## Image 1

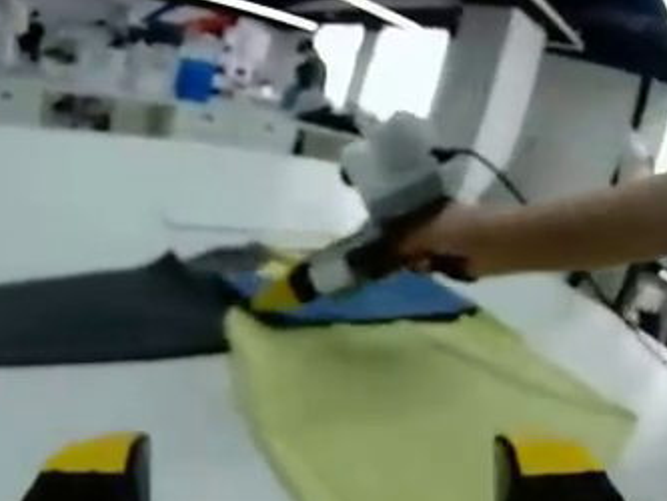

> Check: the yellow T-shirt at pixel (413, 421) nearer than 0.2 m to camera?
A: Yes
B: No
B
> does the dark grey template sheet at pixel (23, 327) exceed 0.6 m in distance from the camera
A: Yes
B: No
B
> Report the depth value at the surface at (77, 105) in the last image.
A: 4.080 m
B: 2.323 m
A
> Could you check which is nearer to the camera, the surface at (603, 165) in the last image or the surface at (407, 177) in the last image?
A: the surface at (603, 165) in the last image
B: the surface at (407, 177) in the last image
B
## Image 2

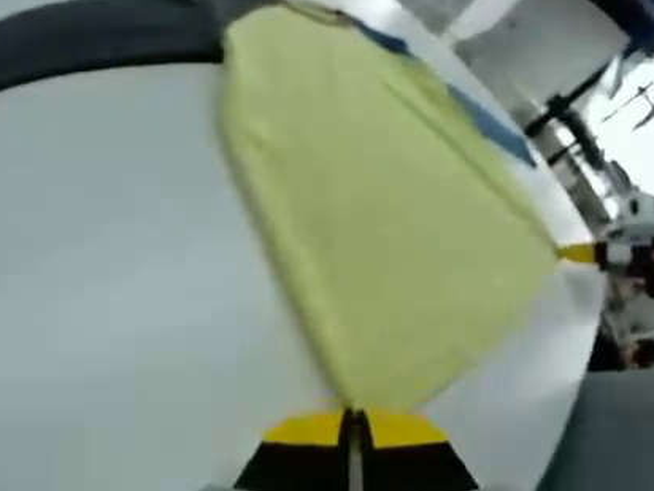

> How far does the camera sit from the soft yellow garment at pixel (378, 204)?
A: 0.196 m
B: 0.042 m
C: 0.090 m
A
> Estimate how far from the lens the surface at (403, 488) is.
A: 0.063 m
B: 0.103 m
A
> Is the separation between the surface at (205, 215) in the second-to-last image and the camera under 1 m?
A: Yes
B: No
A
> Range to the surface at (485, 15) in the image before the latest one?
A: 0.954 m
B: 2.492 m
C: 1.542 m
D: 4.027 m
D
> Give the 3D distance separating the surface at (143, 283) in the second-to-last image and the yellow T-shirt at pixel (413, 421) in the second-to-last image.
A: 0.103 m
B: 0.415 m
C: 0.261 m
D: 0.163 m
C
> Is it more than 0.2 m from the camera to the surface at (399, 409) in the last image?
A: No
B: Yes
A
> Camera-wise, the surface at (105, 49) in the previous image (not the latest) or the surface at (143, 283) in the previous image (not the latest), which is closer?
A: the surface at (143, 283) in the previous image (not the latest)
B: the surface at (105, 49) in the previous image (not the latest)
A
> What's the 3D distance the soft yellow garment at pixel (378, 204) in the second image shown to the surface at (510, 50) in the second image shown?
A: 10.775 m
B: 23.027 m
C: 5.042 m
C
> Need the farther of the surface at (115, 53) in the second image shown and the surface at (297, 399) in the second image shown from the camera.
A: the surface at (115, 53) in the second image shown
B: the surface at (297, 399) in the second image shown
A
